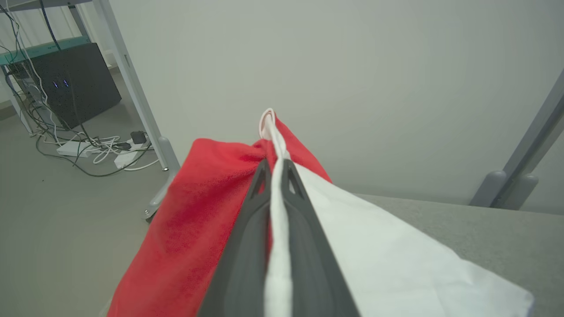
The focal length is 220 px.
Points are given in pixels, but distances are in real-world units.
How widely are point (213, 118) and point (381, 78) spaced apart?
0.454 meters

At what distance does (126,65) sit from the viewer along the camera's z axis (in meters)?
0.612

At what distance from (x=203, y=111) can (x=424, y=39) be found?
0.558 meters

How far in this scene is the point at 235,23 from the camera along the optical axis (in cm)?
46.8

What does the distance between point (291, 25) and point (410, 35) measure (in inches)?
9.13

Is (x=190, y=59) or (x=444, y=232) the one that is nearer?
(x=444, y=232)

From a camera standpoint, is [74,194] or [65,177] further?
[65,177]

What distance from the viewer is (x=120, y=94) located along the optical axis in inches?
73.47

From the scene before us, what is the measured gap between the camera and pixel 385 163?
0.570 meters

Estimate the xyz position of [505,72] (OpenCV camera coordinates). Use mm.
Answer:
(424, -157, 388)

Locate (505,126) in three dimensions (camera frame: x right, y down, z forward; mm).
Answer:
(478, -60, 441)

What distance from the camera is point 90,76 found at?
1.454 meters

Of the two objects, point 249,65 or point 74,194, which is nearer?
point 249,65

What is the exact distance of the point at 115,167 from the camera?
1033 millimetres

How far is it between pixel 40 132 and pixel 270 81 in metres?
1.785

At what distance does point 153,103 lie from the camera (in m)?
0.664

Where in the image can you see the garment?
(198, 229)

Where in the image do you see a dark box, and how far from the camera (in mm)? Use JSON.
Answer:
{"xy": [75, 83], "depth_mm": 1338}

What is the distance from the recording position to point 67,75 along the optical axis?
128.4 cm
